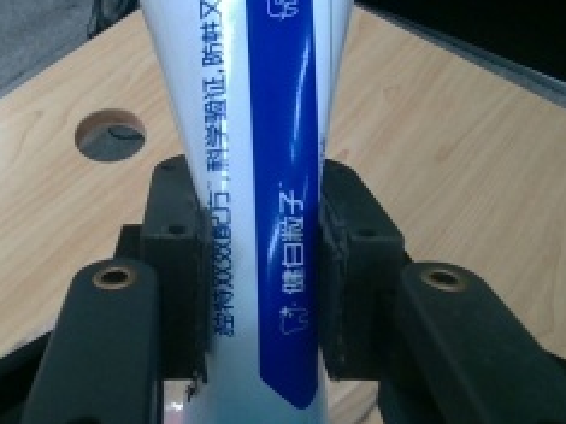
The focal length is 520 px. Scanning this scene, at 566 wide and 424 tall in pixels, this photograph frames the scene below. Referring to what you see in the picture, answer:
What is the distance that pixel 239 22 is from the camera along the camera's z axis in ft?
0.277

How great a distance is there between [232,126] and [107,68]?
0.334 metres

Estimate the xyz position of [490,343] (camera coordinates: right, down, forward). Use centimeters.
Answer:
(2.5, 1.6, 6.6)

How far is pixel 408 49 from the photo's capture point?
0.441m

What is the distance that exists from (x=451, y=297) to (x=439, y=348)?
0.036 feet

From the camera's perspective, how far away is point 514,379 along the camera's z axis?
0.061 m

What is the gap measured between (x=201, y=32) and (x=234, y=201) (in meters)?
0.028

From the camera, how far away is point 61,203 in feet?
1.027

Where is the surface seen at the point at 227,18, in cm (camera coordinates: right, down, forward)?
(-0.9, -3.2, 8.4)

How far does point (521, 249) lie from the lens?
347mm

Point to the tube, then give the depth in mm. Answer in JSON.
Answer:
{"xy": [261, 160], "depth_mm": 87}

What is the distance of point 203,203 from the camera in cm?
8.9

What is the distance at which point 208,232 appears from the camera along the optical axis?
0.285ft

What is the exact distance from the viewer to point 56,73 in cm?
37.3

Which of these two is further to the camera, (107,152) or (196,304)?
(107,152)

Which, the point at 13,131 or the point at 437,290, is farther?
the point at 13,131
